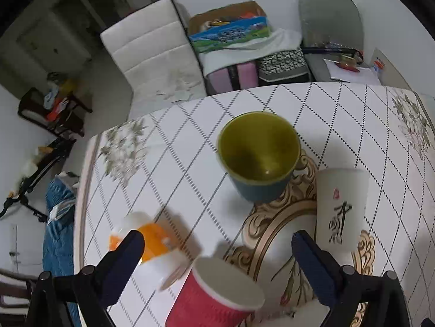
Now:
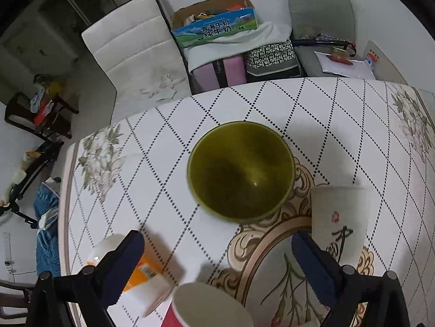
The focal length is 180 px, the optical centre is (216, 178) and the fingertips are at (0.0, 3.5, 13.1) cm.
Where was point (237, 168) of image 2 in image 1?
[255, 151]
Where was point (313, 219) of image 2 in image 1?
[318, 203]
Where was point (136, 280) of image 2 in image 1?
[158, 250]
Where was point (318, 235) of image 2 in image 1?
[322, 216]
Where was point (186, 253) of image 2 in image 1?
[204, 232]
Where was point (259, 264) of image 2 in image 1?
[270, 242]
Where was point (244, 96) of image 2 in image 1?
[258, 97]
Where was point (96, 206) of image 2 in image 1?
[118, 191]
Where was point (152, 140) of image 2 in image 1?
[175, 132]
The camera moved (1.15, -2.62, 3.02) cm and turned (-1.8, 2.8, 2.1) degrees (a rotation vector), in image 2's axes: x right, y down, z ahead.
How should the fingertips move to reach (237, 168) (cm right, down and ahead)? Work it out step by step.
Match in image 1: (255, 151)
Lens distortion: small
With the camera's turn undone = (255, 151) rotated by (1.8, -2.8, -2.1) degrees = (245, 144)
Parallax in y = 144 - 168 = -24 px
Pixels from centre = 144 - 178 = -34 px
Depth = (focal length * move down - pixels from centre * move ahead) / parallax = (180 * (-2.62) - (-34) * 3.02) / (-24) = (-471.6 - (-102.68)) / (-24) = -368.92 / (-24) = 15.4 cm
Right of the camera = (x - centre x) * depth / focal length = (237 - 216) * 15.4 / 180 = 1.8 cm
Down from the camera = (y - centre y) * depth / focal length = (168 - 178) * 15.4 / 180 = -0.9 cm
From the fingertips = (right, down, depth) - fingertips = (1.8, -0.9, 15.4) - (0.0, 3.5, 13.1) = (1.8, -4.4, 2.3) cm
If I closed now, would that point be between the fingertips? no
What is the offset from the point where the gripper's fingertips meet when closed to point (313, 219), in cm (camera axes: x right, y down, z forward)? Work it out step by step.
Match in image 1: (318, 203)
Lens distortion: too large to triangulate
Estimated depth: about 15.3 cm
Right of the camera: about 9.4 cm
Down from the camera: about 4.1 cm
From the fingertips = (right, down, depth) - fingertips = (9.4, 4.1, 15.3) - (0.0, 3.5, 13.1) = (9.4, 0.6, 2.2) cm
If I closed now, would that point be between the fingertips? no
